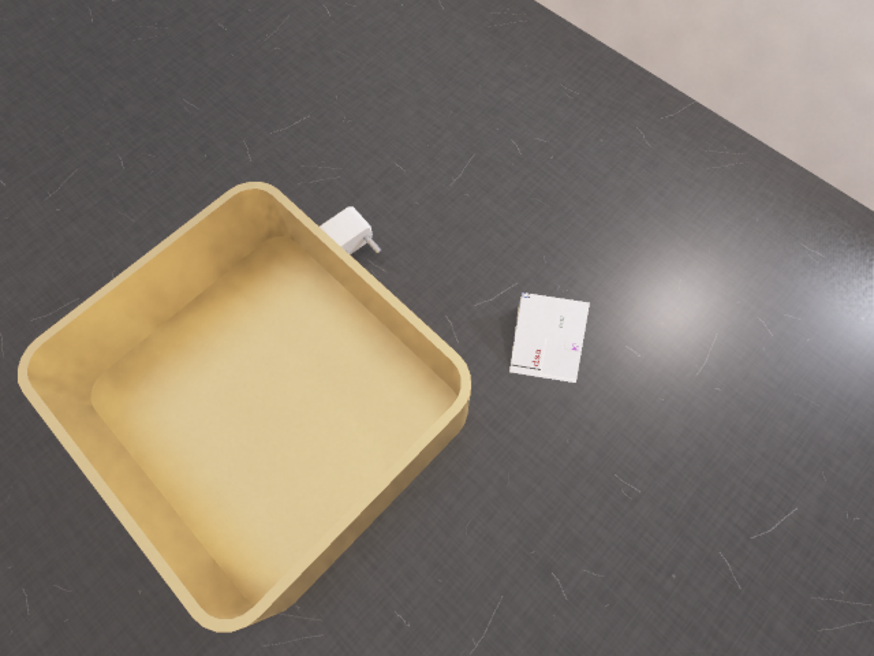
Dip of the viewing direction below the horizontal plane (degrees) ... 69
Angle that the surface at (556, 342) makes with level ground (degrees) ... 24
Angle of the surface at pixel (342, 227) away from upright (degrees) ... 90
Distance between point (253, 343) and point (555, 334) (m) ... 0.197
